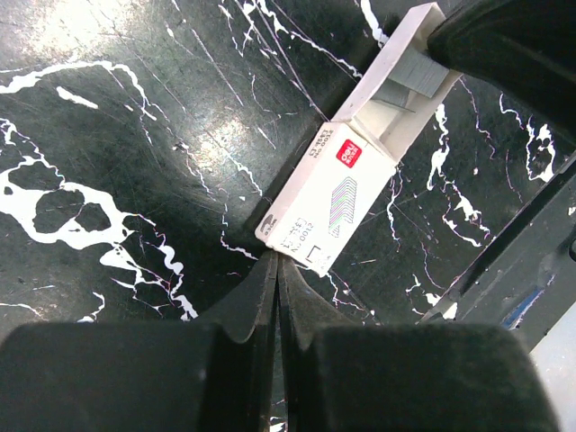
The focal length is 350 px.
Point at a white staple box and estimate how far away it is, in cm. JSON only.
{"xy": [351, 159], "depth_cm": 13.1}
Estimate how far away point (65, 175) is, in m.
0.11
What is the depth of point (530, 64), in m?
0.10
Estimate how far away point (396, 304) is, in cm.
19.6
